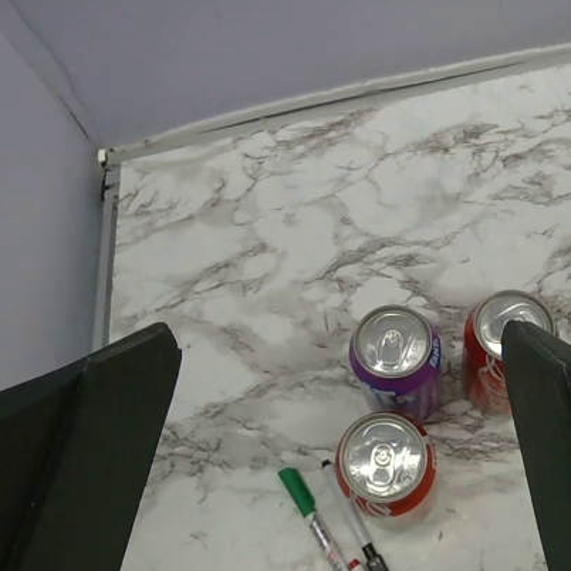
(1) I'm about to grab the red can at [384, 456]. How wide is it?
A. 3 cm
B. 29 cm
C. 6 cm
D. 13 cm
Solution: C
